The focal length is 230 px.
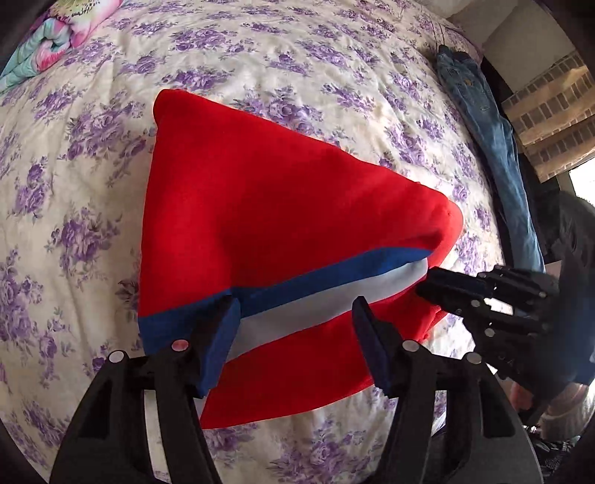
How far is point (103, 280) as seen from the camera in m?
0.10

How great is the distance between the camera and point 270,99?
0.568ft

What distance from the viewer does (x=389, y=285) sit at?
0.445ft

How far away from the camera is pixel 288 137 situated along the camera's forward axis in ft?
0.41

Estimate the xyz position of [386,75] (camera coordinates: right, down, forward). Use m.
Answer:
(0.140, -0.262, 0.262)

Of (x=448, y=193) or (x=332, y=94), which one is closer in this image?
(x=332, y=94)

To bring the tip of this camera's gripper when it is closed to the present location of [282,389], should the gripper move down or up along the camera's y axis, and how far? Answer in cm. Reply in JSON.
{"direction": "down", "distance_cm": 4.7}

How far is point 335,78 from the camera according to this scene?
0.21m

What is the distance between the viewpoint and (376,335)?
83 millimetres

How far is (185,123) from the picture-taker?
0.11 metres

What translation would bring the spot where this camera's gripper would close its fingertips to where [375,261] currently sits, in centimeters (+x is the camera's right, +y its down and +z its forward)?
(4.8, -2.5, 0.1)

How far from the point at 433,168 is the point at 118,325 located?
346mm

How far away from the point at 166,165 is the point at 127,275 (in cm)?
7.1

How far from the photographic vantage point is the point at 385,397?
14.6cm

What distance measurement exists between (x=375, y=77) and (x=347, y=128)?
5.93 inches

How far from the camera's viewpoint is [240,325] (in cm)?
11.6

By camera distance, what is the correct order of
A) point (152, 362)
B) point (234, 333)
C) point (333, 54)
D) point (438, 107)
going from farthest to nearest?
point (438, 107) > point (333, 54) > point (234, 333) > point (152, 362)

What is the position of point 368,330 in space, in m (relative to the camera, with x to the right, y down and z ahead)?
(0.032, 0.037, 0.091)

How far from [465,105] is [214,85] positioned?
0.49 m

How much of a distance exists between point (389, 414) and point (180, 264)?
7.75 inches

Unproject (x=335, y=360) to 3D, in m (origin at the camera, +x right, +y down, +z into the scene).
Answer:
(0.024, 0.068, 0.121)

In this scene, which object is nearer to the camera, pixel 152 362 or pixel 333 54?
pixel 152 362

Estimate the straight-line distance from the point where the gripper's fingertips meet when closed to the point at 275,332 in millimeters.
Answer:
20

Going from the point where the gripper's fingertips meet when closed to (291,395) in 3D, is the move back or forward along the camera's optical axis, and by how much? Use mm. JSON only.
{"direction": "back", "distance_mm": 20}

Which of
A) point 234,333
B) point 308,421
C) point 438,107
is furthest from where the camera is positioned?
point 438,107

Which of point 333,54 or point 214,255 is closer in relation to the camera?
point 214,255

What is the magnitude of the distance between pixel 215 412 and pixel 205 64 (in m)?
0.28
